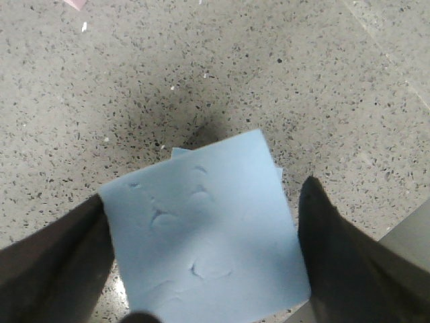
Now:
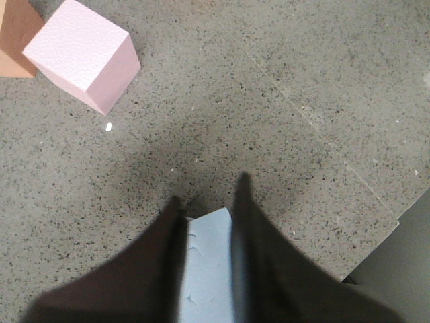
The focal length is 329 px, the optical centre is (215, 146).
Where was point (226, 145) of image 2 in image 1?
[246, 55]
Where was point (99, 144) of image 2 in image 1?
[73, 50]
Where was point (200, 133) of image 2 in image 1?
[210, 38]
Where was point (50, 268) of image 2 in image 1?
[18, 210]
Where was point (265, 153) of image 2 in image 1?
[298, 67]
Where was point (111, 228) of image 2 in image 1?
[94, 162]
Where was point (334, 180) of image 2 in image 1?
[389, 105]
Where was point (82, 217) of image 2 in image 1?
[55, 148]
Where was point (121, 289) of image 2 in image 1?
on the gripper
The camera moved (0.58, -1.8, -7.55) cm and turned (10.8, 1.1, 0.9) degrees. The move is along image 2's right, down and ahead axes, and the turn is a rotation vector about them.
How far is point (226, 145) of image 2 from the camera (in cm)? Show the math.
Match in image 1: (246, 55)
Lens distortion: small
Corrected for the turn = (246, 55) rotated by (-10.8, -1.1, -0.9) degrees = (238, 119)
Shift in y = 119 - 145 = -26 px
Pixels from centre = 119 - 146 = -27 px
Depth = (focal length * move down - pixels from centre * move ahead) / shift = (329 * (-1.8) - (-27) * (-7.55)) / (-26) = (-592.2 - 203.85) / (-26) = -796.05 / (-26) = 30.6 cm
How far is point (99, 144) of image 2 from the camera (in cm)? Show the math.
Match in image 1: (73, 50)
Lens distortion: small
Corrected for the turn = (73, 50) rotated by (-10.8, -1.1, -0.9) degrees = (70, 116)
Shift in x = 70 - 99 = -29 px
Pixels from centre = 70 - 215 = -145 px
Depth = (focal length * move right - pixels from centre * move ahead) / shift = (329 * 0.58 - (-145) * (-7.55)) / (-29) = (190.82 - 1094.75) / (-29) = -903.93 / (-29) = 31.2 cm
